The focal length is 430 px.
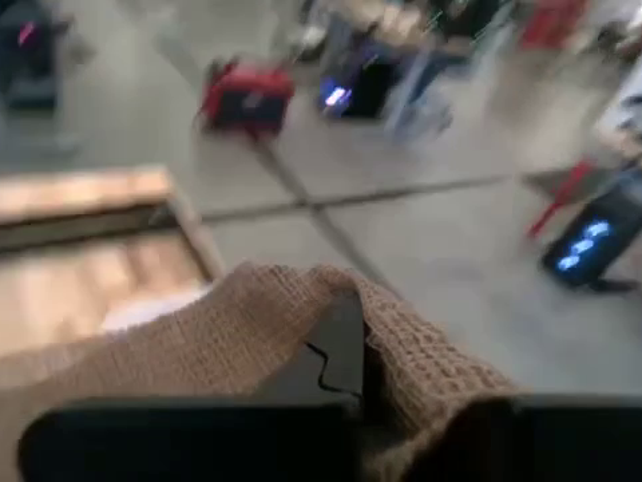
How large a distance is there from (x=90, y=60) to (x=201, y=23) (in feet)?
4.74

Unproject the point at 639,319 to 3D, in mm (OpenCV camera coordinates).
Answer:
(1811, 443, 2439)

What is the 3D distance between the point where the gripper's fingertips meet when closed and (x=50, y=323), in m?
0.57

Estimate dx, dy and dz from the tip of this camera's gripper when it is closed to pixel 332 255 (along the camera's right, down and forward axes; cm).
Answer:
(4.6, 4.9, 198.2)

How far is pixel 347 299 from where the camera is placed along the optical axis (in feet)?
0.32

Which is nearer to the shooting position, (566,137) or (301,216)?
(301,216)

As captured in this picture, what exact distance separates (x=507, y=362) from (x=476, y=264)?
0.64 metres

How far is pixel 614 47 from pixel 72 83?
5.79 m

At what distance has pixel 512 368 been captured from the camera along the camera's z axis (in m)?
1.87

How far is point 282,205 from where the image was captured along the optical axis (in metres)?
2.28

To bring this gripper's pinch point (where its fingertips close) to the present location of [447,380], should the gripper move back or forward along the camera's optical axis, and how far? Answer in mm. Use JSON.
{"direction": "back", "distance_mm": 47}

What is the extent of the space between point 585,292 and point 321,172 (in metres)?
1.68

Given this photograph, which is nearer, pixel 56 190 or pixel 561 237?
pixel 56 190

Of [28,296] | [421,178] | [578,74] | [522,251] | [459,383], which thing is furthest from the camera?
[578,74]

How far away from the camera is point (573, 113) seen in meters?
5.19

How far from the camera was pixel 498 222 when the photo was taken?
110.32 inches

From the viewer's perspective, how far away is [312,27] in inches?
159.40

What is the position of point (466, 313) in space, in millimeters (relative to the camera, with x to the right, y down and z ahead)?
(688, 344, 2049)

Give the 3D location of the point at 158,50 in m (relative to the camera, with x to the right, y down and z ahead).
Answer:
(-1.241, -1.458, 3.266)

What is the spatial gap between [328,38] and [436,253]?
237.9 centimetres

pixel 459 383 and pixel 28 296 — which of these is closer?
pixel 459 383

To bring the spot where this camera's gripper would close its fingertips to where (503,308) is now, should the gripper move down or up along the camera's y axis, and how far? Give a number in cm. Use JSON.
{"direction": "down", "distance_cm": 31.8}

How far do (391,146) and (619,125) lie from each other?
55.33 inches

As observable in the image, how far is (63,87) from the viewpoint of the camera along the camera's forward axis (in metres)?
2.50

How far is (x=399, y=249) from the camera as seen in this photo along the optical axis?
2.27m

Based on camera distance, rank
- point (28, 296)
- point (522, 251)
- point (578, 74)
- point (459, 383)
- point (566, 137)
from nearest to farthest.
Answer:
point (459, 383) → point (28, 296) → point (522, 251) → point (566, 137) → point (578, 74)

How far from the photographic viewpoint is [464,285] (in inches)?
86.84
